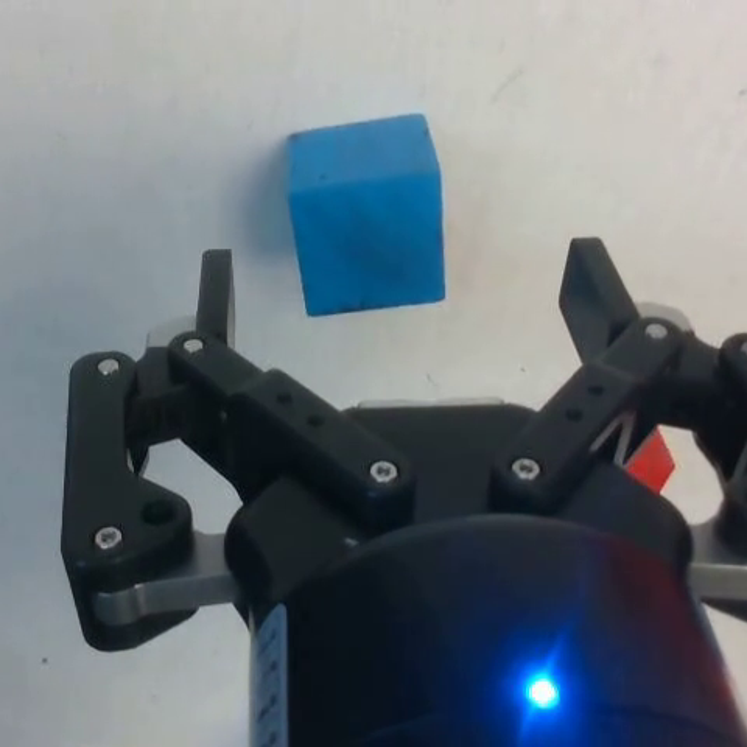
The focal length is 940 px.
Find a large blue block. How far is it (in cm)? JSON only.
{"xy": [366, 212], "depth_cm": 31.0}
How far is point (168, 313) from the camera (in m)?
0.399
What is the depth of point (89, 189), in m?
0.366
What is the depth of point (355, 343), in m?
0.404
